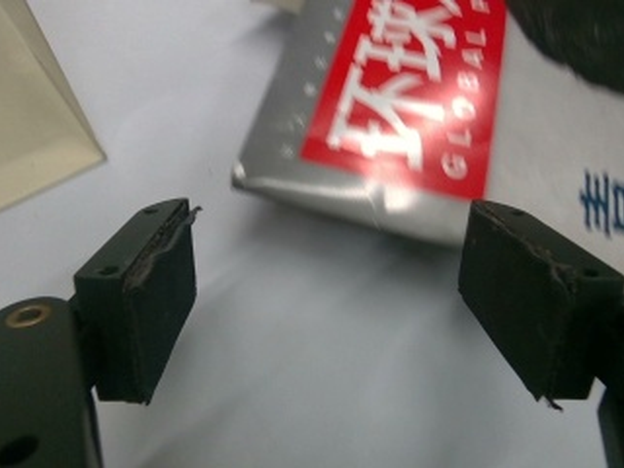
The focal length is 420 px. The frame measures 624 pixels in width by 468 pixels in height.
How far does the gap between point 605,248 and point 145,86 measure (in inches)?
6.19

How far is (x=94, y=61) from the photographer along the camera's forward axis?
163 mm

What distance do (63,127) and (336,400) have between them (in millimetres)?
127

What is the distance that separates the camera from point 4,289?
113 mm

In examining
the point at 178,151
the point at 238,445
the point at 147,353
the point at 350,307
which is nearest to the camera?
the point at 147,353

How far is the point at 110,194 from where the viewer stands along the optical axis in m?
0.132

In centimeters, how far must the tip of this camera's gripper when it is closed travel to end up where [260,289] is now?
2.7

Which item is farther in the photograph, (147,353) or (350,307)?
(350,307)

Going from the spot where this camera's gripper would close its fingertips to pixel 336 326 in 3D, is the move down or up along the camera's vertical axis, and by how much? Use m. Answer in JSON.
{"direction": "down", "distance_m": 0.024}

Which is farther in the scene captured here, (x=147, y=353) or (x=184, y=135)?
(x=184, y=135)

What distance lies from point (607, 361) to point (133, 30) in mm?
194

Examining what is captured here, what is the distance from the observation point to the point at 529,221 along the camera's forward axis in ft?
0.284

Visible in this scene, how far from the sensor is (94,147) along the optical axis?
0.461ft

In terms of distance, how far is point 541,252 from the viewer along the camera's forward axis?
76 mm

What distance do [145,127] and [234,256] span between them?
6.1 cm

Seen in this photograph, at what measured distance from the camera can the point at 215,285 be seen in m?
0.119

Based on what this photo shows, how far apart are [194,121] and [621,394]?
14.0 centimetres

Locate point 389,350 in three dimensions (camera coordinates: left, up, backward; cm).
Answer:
(-2.1, -3.1, -11.4)

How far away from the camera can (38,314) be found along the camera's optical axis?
65 millimetres

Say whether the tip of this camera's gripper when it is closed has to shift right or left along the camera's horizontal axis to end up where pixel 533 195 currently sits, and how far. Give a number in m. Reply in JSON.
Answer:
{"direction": "right", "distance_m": 0.050}

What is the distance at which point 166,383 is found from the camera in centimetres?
10.5

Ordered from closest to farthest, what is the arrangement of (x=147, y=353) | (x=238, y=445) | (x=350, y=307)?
(x=147, y=353) → (x=238, y=445) → (x=350, y=307)

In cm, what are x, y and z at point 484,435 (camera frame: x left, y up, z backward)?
(-4.3, -5.0, -10.5)

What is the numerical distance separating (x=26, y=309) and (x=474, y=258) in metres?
0.086

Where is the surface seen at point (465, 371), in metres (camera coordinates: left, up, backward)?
(-0.040, -0.036, -0.113)

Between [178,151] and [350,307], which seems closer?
[350,307]

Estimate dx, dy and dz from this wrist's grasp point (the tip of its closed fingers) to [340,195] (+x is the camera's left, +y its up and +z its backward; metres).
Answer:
(-0.001, 0.012, -0.002)
